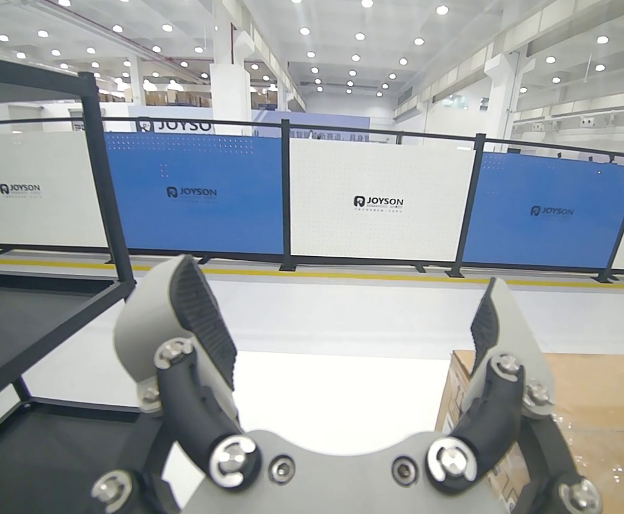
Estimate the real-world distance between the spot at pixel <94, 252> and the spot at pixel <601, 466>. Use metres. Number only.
3.02
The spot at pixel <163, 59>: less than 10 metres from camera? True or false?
True.
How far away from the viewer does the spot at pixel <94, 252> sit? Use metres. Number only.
2.46
